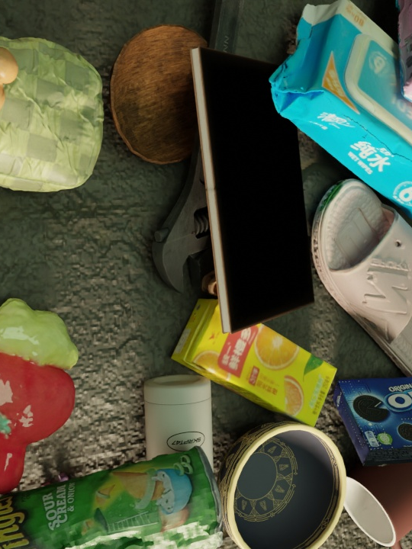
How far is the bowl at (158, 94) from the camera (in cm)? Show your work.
Endpoints: (164, 25), (147, 162)
Actual size ≈ 10.6 cm
Size in the image = sqrt((164 - 147)^2 + (162 - 25)^2) = 138 px
Focal length ≈ 700 px
Depth = focal length * actual size / size in the image = 700 * 10.6 / 138 = 53.8 cm
